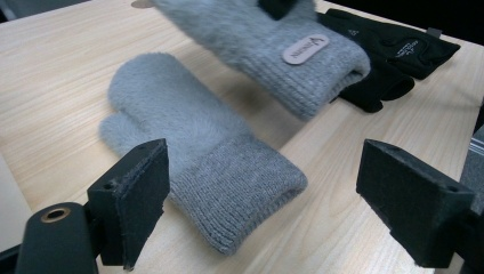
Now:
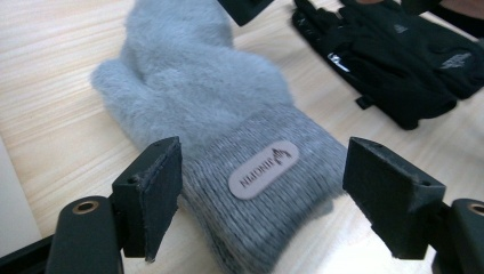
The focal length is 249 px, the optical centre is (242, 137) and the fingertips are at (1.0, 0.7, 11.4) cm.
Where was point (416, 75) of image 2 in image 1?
[374, 67]
